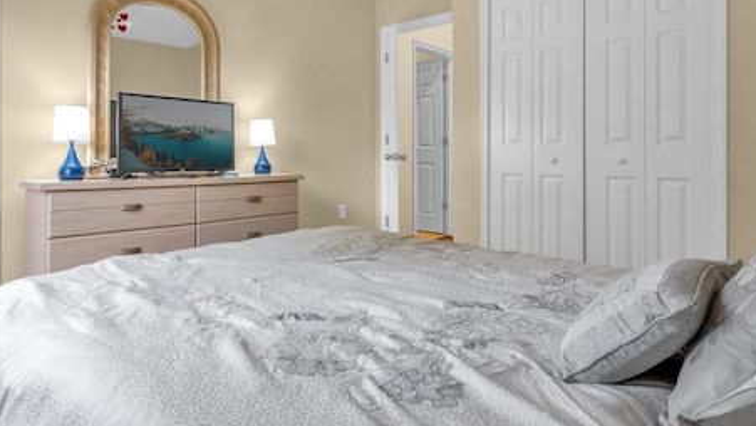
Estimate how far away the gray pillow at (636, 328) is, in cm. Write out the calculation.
Edges: (562, 380), (738, 262)
Real size ≈ 33.8 cm
Size in the image = √((738 − 562)² + (380 − 262)²) = 212 px
Focal length ≈ 500 px
Depth = focal length × real size / size in the image = 500 × 33.8 / 212 = 79.7 cm
